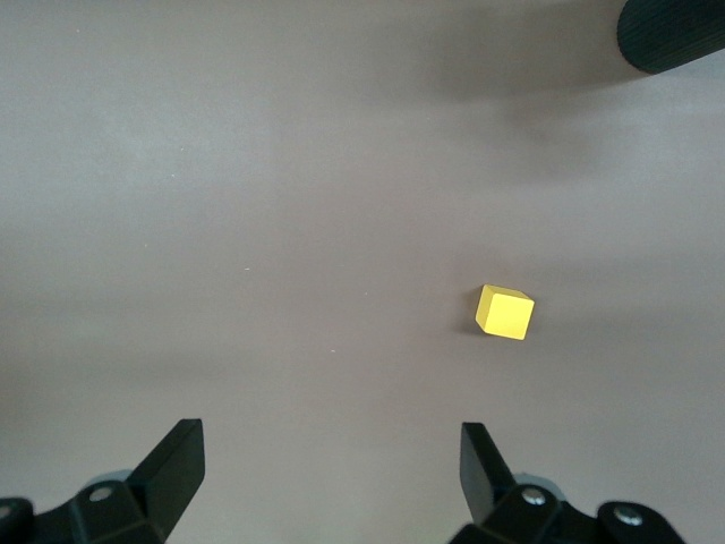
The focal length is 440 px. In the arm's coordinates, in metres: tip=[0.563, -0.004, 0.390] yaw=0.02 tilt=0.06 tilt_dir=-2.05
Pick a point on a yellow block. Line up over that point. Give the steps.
Yellow block: pixel (504, 311)
Spot straight below the gripper: (363, 267)
Offset right in the image ≈ 0.166 m
Offset up in the image ≈ -0.044 m
Image right, in the arm's axes = (cos(yaw), sin(yaw)) = (cos(0.02), sin(0.02)) = (1.000, 0.020)
Image up, in the arm's axes = (-sin(yaw), cos(yaw)) = (-0.020, 1.000)
Move = offset right × image right + offset up × image up = 0.166 × (1.000, 0.020) + (-0.044) × (-0.020, 1.000) = (0.167, -0.041) m
Goal = tip + move = (0.563, -0.004) + (0.167, -0.041) = (0.730, -0.045) m
Length of the move = √(0.167² + (-0.041)²) = 0.172 m
Already lined up (within 0.02 m)? 0.172 ≥ 0.02, so no
